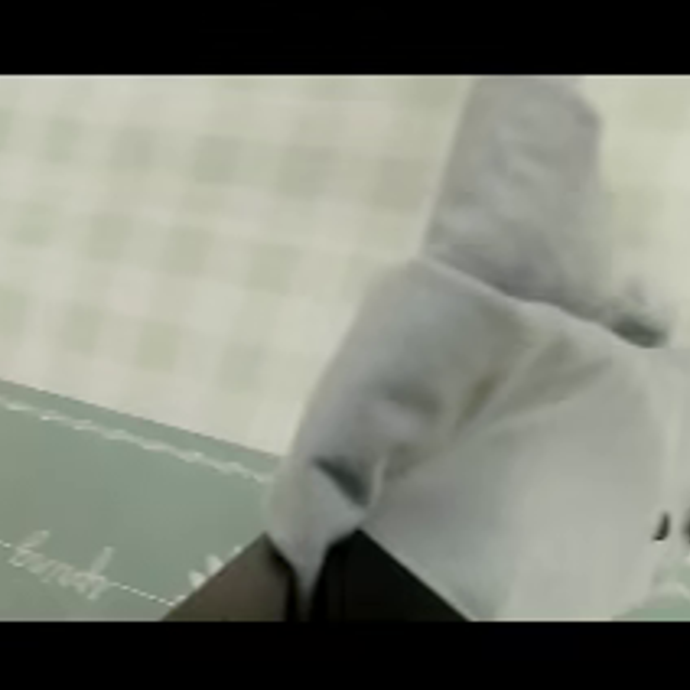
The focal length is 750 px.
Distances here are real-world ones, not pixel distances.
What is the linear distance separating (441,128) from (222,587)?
466 mm

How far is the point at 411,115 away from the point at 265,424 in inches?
9.91

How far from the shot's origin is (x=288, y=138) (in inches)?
23.17

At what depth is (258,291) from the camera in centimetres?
57.7

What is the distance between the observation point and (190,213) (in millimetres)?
606

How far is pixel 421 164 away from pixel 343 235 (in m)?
0.076

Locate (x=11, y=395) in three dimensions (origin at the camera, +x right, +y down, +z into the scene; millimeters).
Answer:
(-288, 43, 630)

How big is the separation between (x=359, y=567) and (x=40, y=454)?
0.519 meters

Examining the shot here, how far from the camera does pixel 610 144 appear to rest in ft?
1.683

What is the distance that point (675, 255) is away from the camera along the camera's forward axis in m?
0.495

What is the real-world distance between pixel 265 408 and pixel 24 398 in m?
0.226

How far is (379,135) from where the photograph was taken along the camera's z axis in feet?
1.859

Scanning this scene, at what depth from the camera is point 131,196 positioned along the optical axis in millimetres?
626

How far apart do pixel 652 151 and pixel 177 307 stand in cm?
35.8

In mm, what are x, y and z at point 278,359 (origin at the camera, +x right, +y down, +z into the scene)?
(-50, 11, 559)

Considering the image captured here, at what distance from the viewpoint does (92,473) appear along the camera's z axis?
587 millimetres

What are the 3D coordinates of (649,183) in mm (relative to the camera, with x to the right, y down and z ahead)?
(197, -104, 504)

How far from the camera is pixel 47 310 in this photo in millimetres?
636
